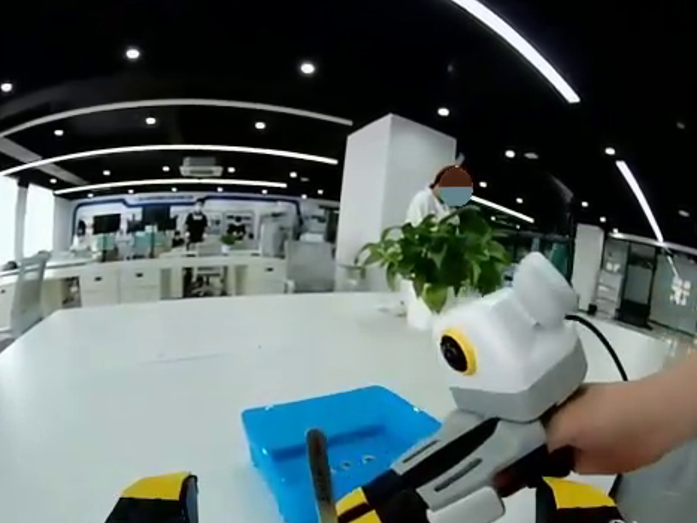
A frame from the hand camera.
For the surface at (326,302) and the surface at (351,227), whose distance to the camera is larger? surface at (351,227)
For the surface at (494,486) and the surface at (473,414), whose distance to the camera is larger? surface at (473,414)
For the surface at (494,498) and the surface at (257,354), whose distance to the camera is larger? surface at (257,354)
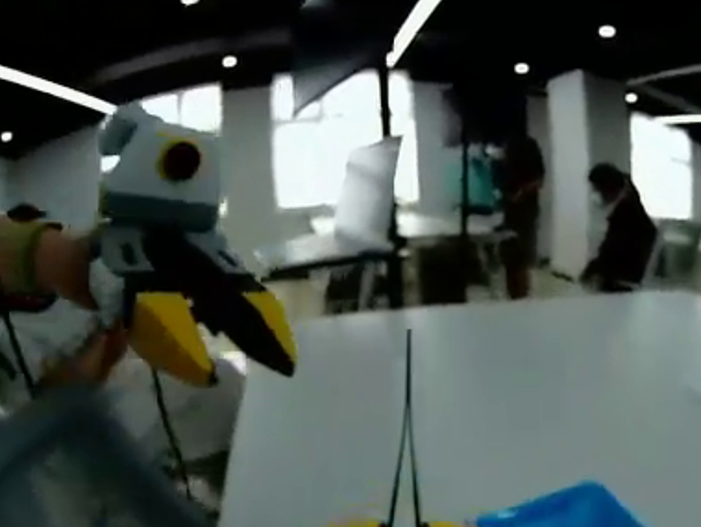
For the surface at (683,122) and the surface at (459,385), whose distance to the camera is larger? surface at (683,122)
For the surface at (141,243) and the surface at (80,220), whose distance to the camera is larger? surface at (80,220)
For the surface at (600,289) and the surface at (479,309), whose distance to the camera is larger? surface at (600,289)
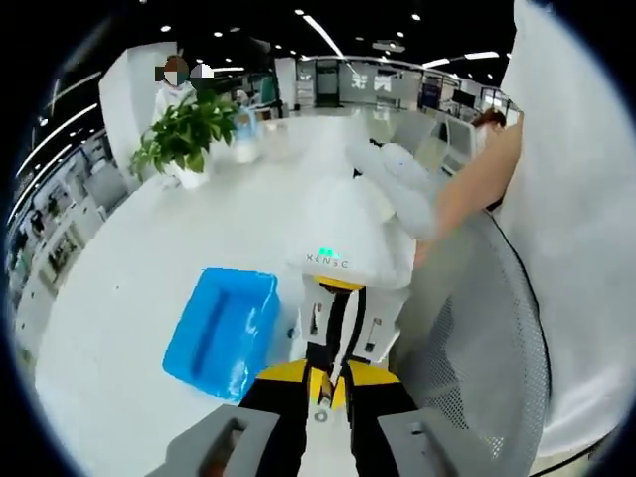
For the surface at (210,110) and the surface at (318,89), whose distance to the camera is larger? surface at (318,89)
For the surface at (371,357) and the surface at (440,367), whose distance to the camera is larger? surface at (440,367)
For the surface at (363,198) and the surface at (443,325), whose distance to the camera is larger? surface at (443,325)
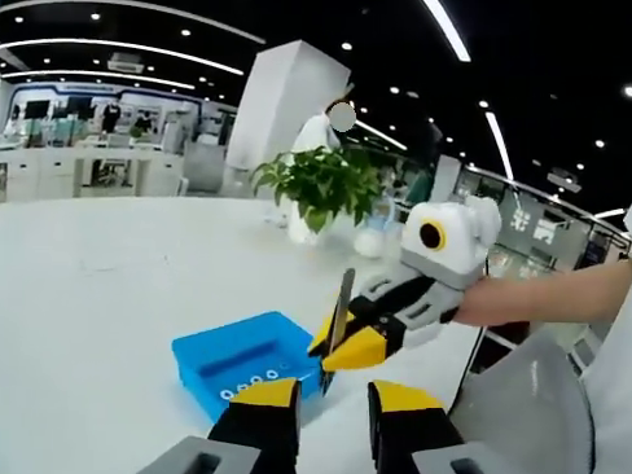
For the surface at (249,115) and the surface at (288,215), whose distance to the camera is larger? surface at (249,115)
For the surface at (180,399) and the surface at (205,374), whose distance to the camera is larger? surface at (205,374)
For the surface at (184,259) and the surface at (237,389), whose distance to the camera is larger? surface at (184,259)
